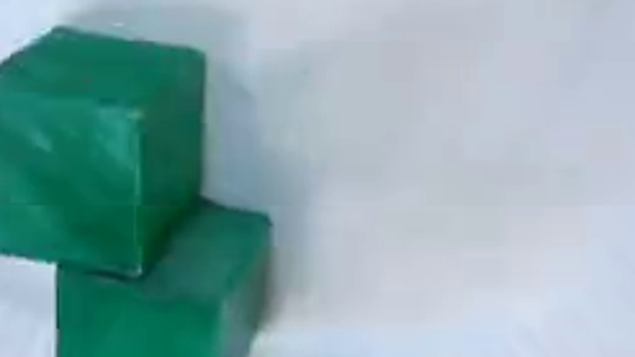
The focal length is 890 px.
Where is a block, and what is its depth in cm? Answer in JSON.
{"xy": [83, 124], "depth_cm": 11.6}
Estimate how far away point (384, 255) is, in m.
0.14
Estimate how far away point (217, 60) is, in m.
0.14
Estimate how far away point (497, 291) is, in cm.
13.9
